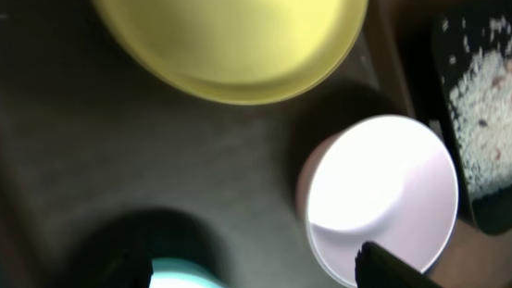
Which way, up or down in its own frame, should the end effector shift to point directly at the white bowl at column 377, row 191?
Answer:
Down
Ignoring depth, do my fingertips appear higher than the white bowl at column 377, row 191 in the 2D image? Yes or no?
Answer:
No
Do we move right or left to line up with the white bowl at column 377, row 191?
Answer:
Right
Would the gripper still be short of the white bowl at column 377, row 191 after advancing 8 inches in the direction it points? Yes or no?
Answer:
No
